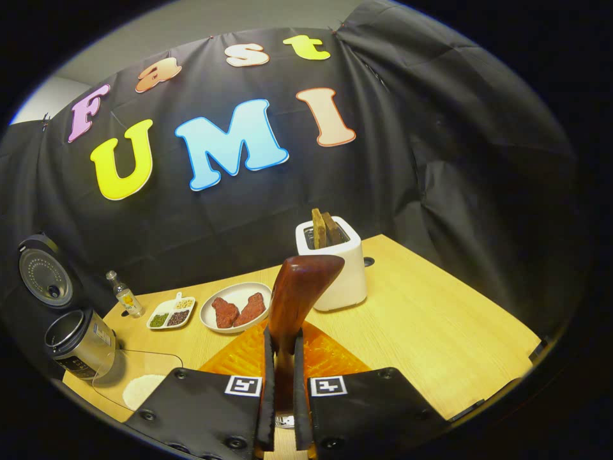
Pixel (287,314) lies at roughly 9 cm from the camera.
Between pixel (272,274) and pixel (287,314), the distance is 55 cm.
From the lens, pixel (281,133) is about 65 cm away.
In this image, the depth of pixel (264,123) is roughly 62 cm.
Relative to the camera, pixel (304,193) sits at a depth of 71 cm.
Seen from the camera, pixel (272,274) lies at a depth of 63 cm.
